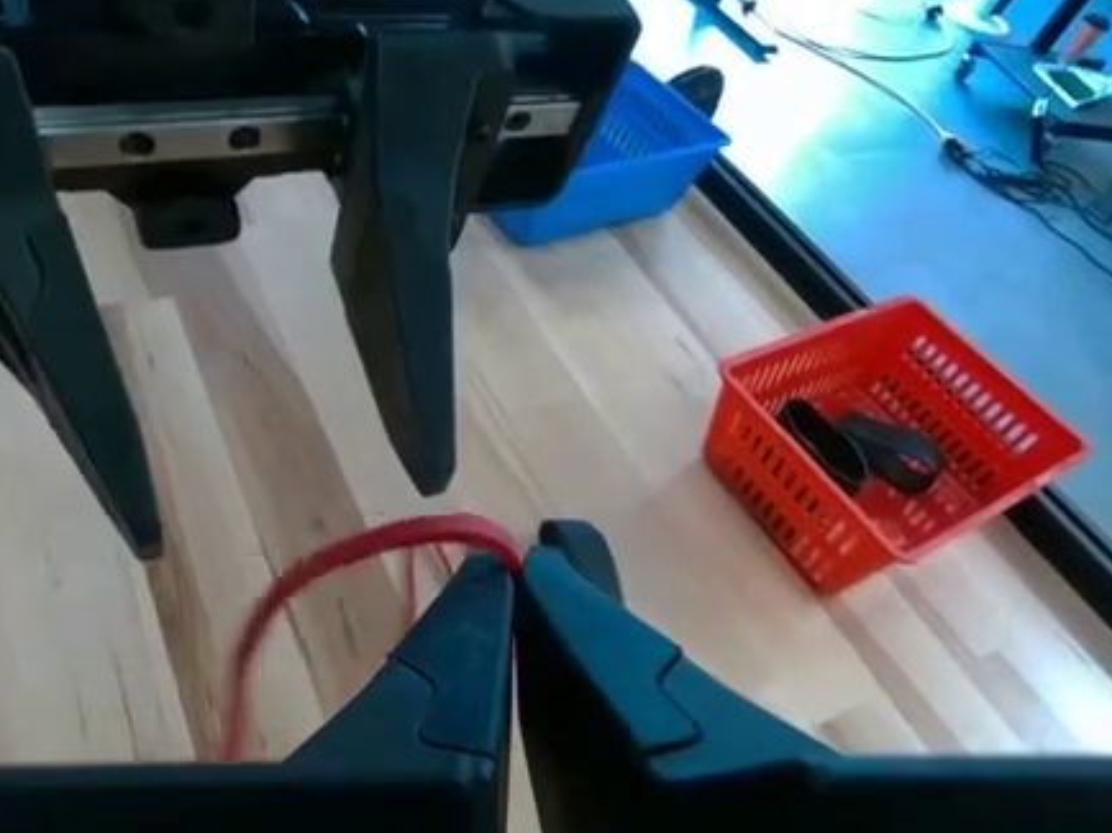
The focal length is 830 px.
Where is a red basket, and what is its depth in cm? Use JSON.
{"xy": [890, 365], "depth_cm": 44.4}
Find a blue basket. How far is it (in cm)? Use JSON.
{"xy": [598, 196], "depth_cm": 47.6}
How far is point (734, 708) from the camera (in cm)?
6.4
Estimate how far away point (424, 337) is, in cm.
13.9
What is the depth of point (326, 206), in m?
0.474
